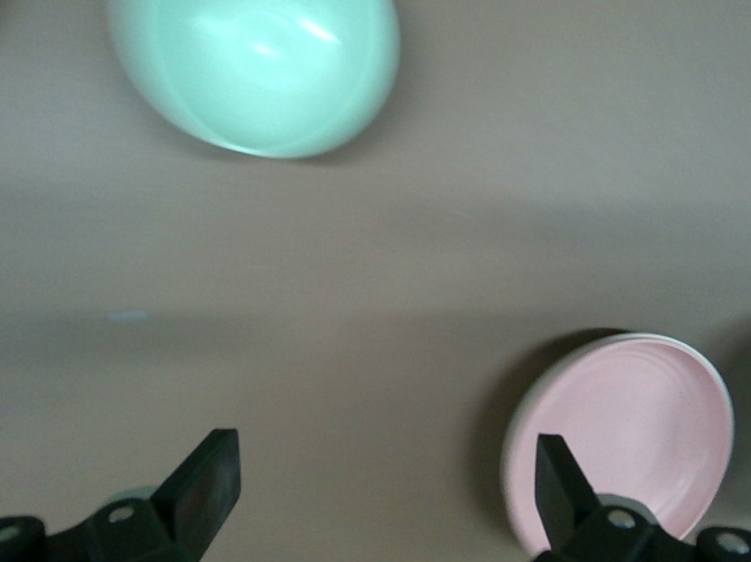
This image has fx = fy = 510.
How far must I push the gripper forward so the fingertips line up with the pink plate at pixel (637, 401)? The pink plate at pixel (637, 401): 0.225 m.
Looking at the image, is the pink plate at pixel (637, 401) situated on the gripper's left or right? Easy: right.
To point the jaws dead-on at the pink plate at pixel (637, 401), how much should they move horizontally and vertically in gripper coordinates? Move the gripper 0.181 m right and 0.061 m down.
